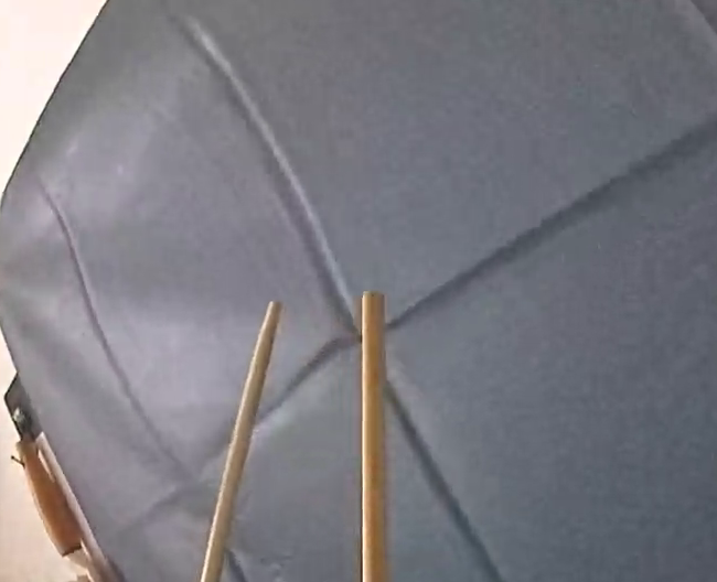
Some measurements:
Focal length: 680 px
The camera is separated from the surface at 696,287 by 228 mm.
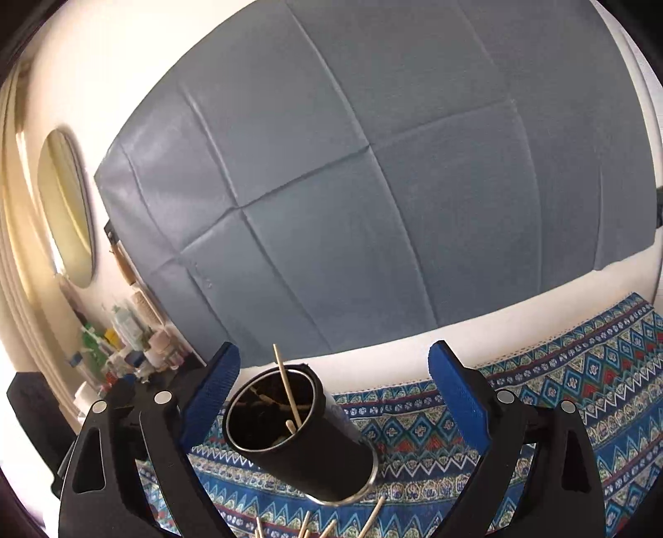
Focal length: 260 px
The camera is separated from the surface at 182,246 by 423 mm.
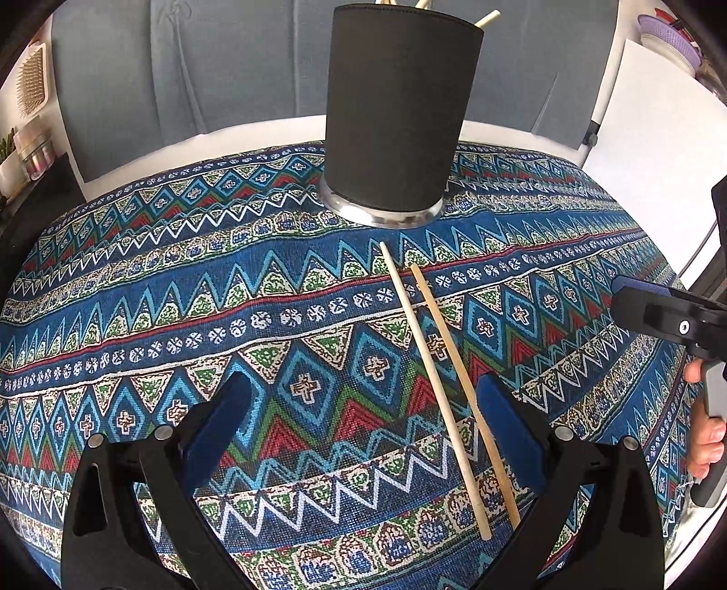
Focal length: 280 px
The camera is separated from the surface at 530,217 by 253 mm.
